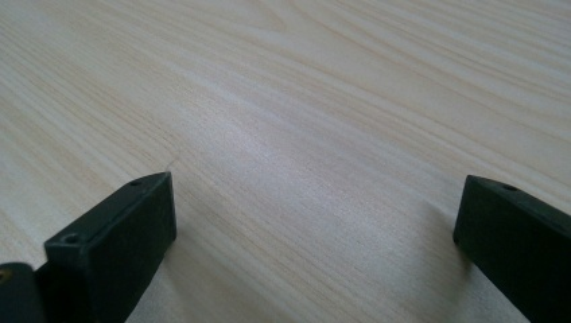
**What's the distance from my viewpoint to the point at (384, 50)?**
136 mm

**From where the camera is, is the point at (210, 252) the more distant one compared to the point at (546, 206)?**
Yes

**how far away is the point at (143, 170) from the camera in this shot**
108 mm

